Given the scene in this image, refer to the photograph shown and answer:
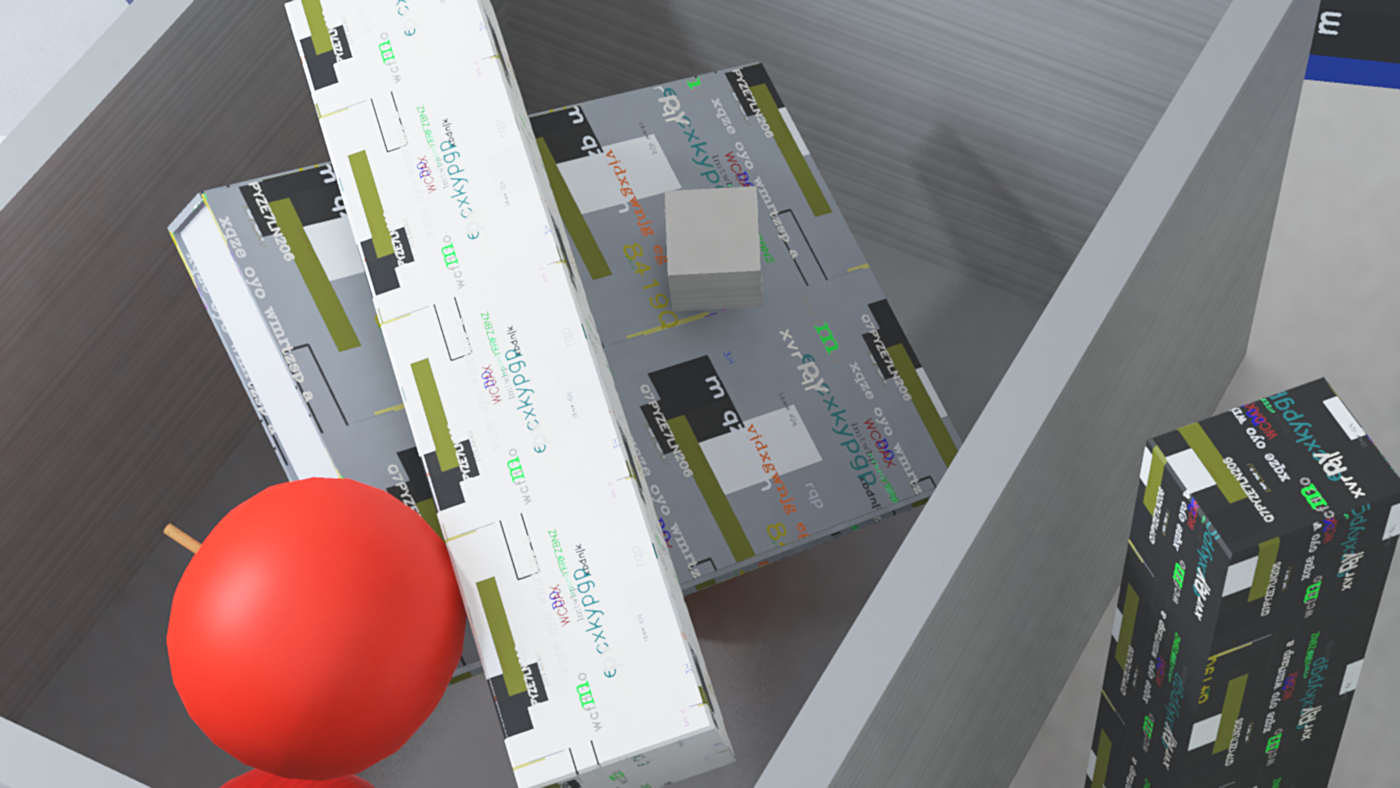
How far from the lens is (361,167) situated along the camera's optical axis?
735 mm

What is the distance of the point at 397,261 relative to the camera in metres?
0.726

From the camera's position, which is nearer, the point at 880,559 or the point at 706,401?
the point at 706,401

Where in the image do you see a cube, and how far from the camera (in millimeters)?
[713, 248], 806 millimeters

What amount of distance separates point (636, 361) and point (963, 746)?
128 millimetres

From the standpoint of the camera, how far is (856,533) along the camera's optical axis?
0.914 metres

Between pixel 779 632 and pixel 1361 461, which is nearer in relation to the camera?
pixel 1361 461

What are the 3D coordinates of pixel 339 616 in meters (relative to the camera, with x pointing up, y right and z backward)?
(-0.047, -0.076, -0.678)

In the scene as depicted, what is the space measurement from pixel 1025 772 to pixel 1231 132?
18.5 cm

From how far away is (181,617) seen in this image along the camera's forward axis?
0.692 m

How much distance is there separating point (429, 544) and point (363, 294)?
0.312ft

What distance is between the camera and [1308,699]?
73.6cm

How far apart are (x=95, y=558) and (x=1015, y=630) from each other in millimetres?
260

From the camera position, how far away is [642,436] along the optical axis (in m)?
0.802

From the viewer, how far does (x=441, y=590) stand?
69.6 cm

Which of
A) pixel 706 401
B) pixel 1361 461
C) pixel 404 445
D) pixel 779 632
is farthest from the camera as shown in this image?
pixel 779 632

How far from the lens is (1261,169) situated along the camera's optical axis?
2.844ft

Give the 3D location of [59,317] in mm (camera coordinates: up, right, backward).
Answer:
(19, -162, -809)
